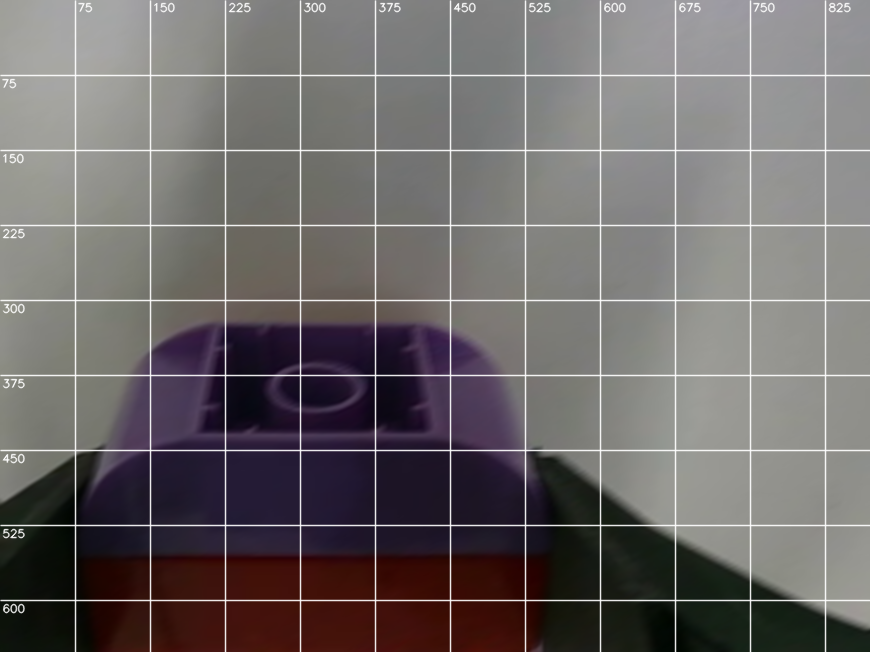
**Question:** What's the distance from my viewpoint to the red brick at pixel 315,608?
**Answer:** I'd say 0.12 meters.

